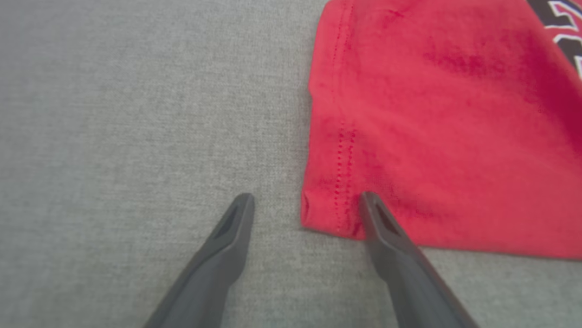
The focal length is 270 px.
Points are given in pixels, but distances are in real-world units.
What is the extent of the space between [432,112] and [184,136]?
0.11 meters

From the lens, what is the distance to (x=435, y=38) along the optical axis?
13.0 cm

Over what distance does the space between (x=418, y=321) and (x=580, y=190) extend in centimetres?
10.5

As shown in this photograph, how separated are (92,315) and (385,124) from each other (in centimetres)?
11.6

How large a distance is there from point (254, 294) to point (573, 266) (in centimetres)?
12.3

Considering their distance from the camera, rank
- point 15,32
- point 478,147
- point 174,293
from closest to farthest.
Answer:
1. point 174,293
2. point 478,147
3. point 15,32

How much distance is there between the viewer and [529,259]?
0.09 meters

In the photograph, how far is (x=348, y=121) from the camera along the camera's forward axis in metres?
0.10

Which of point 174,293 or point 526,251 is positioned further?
point 526,251

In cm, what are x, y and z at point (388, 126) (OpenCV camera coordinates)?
(4.0, -1.5, 10.7)

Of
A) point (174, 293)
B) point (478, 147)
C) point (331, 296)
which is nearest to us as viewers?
point (174, 293)

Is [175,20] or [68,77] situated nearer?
[68,77]

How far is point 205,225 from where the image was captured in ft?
0.30

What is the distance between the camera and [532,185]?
100mm

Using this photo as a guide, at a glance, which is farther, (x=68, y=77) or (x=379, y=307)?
(x=68, y=77)

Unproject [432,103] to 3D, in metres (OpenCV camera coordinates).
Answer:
(0.065, -0.028, 0.119)

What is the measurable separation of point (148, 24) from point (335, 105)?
11.4 centimetres

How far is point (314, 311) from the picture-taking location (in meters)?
0.08

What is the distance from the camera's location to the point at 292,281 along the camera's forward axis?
0.279 ft

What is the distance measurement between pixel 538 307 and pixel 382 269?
65mm

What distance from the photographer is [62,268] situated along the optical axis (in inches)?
3.26

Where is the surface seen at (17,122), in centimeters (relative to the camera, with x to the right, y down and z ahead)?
(-10.8, -1.6, 10.8)

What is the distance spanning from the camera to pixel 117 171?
10.0 cm
